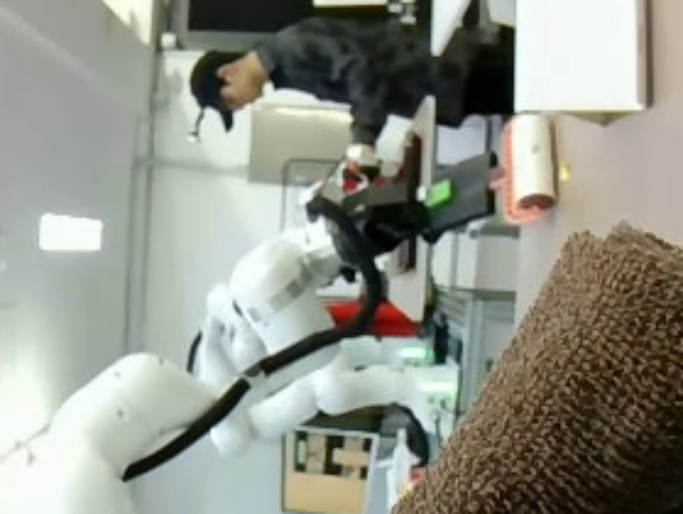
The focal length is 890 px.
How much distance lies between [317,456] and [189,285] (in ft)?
10.403

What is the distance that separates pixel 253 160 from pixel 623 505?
6.200 m

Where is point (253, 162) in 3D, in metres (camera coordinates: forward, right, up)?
(6.236, -0.607, 0.668)

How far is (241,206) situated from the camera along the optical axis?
629.0cm

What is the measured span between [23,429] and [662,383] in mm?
4363

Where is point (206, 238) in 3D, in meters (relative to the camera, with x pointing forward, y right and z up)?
(6.242, -0.940, 0.137)

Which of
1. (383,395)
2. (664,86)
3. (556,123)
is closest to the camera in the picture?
(664,86)

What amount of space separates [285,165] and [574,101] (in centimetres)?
558.9

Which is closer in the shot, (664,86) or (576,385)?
(576,385)

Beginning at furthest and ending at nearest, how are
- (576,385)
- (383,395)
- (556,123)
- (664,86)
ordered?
(383,395)
(556,123)
(664,86)
(576,385)

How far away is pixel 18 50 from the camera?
3979 millimetres

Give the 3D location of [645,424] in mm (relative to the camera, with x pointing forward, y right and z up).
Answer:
(101, 36, -19)

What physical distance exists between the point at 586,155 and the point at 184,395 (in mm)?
585

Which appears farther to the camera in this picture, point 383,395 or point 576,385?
point 383,395

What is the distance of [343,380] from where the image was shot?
2406 mm

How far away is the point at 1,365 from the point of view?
150.59 inches

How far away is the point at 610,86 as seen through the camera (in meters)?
0.677

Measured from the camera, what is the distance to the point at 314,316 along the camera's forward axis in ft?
3.824

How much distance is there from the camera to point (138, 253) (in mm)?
6080

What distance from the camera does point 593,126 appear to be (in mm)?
822

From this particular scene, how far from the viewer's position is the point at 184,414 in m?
1.114

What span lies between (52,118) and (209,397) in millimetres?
3679
